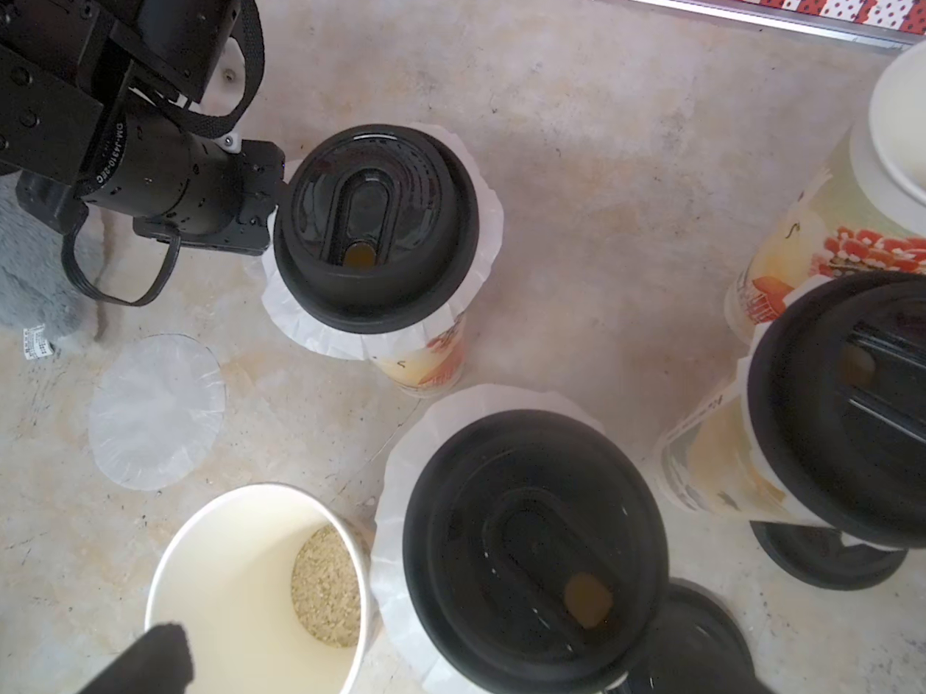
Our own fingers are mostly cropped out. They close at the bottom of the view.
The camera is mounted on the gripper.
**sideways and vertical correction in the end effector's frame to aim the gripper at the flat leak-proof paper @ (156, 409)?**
21.1 cm left and 10.9 cm down

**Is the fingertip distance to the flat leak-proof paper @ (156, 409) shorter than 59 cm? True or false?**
true

